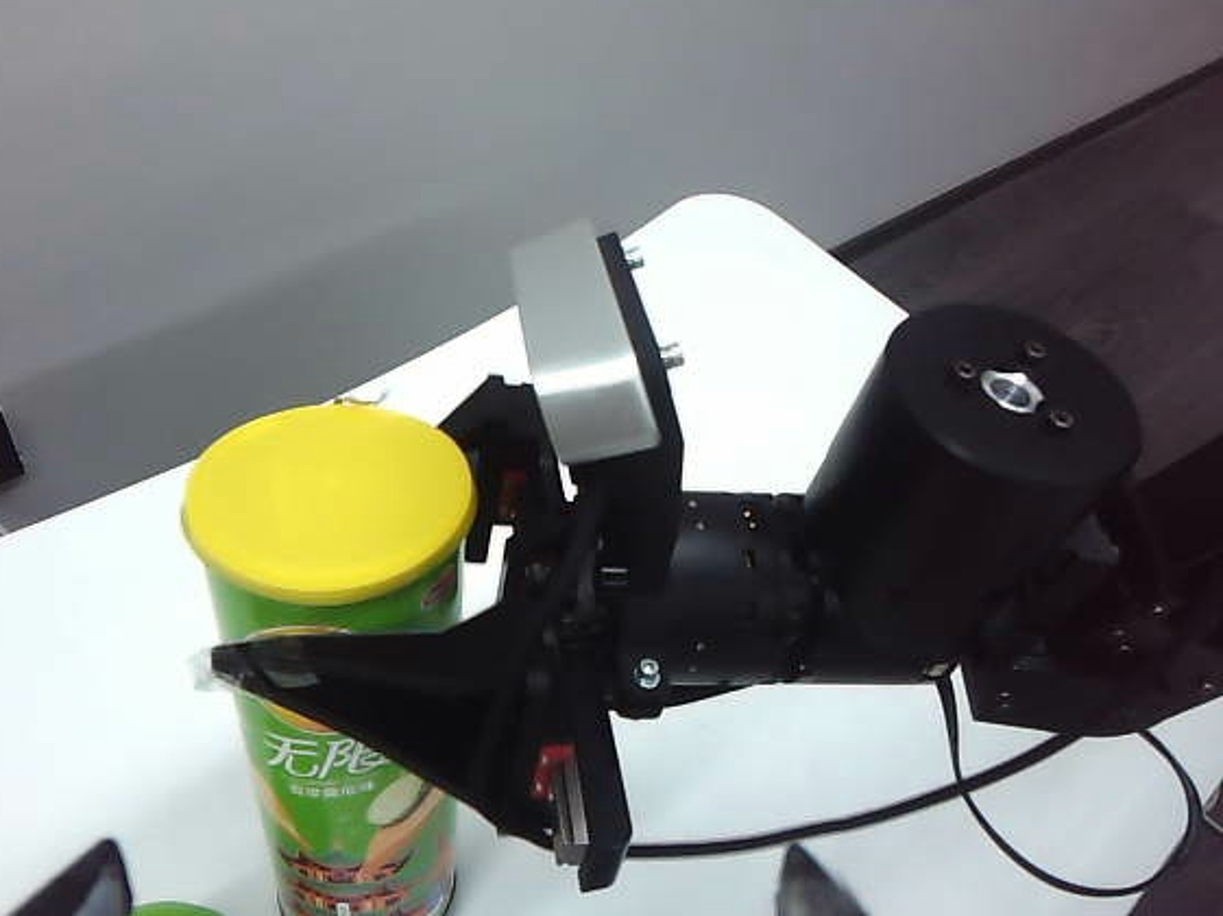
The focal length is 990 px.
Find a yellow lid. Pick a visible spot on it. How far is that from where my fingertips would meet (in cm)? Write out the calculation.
Where the fingertips would meet: at (447, 879), depth ≈ 9.5 cm
Yellow lid: at (330, 502), depth ≈ 23.9 cm
Ahead = object depth − fingertip depth = 23.9 − 9.5 = 14.4 cm
Right of the fingertips ≈ -4.2 cm
Down from the fingertips ≈ -3.3 cm
Straight-line distance = √(ahead² + right² + down²) = √(14.4² + (-4.2)² + (-3.3)²) = 15.4 cm
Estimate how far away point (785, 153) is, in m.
1.337
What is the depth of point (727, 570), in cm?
25.4
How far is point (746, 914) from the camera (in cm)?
40.1
